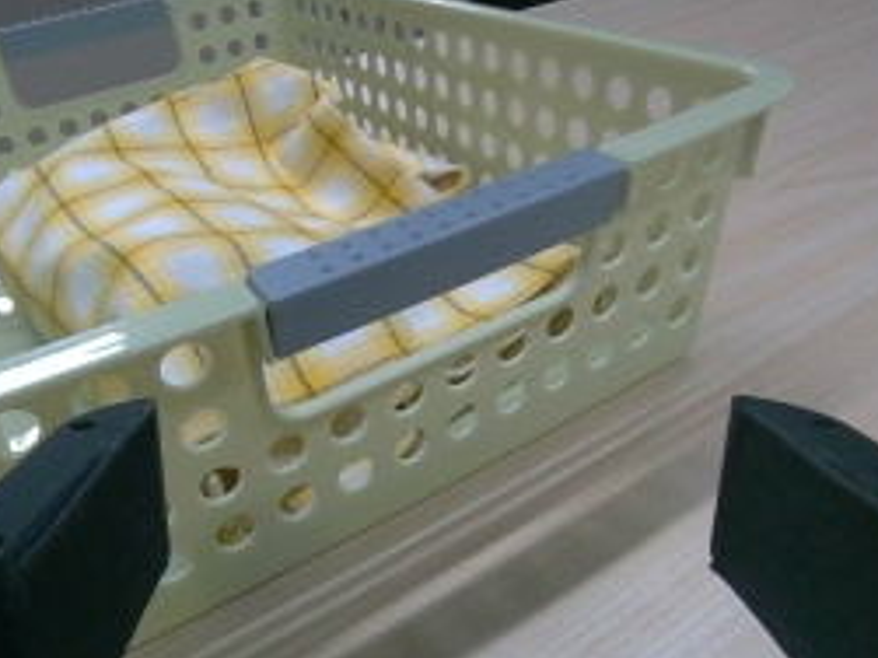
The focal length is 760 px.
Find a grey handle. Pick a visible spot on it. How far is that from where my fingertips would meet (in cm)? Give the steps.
Where the fingertips would meet: pixel (446, 435), depth ≈ 11.4 cm
Grey handle: pixel (435, 243), depth ≈ 13.3 cm
Ahead = object depth − fingertip depth = 13.3 − 11.4 = 1.9 cm
Right of the fingertips ≈ 0.0 cm
Down from the fingertips ≈ -3.2 cm
Total distance = √(ahead² + right² + down²) = √(1.9² + 0.0² + (-3.2)²) = 3.7 cm
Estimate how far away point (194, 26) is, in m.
0.365
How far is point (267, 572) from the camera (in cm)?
17.6
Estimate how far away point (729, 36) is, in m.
0.496
